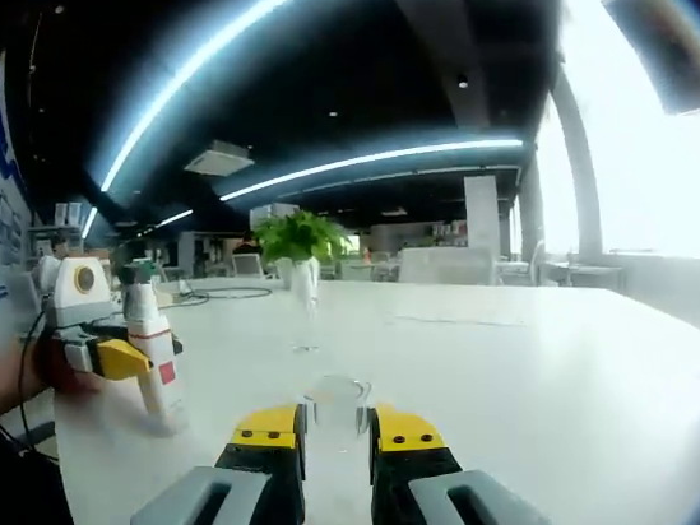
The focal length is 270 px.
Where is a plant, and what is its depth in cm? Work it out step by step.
Location: (298, 237)
Edges: (255, 235), (343, 235)
Size in pixels = 343 - 255 = 88 px
Actual size ≈ 33.9 cm
Depth = focal length · actual size / size in pixels = 270 · 33.9 / 88 = 104.0 cm
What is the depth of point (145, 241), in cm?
475.2
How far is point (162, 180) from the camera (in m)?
3.77
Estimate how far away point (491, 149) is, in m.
3.67
